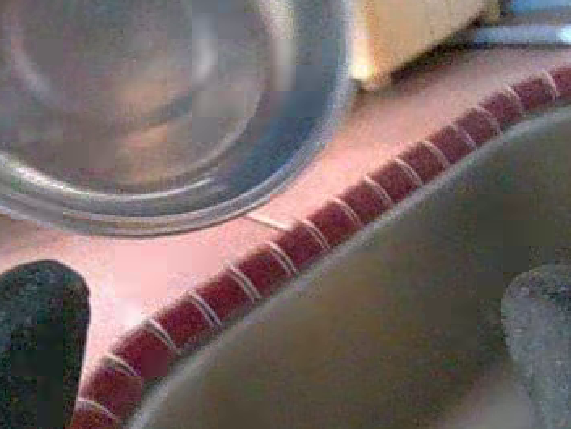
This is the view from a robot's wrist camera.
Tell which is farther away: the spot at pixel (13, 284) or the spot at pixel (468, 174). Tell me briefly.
the spot at pixel (468, 174)
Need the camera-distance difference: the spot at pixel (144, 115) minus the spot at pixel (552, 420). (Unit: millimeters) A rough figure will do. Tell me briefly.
118 millimetres farther.
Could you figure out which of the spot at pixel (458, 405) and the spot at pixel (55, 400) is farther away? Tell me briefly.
The more distant is the spot at pixel (458, 405).
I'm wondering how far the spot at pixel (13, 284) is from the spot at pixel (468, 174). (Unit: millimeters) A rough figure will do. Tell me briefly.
Estimated: 259 millimetres.
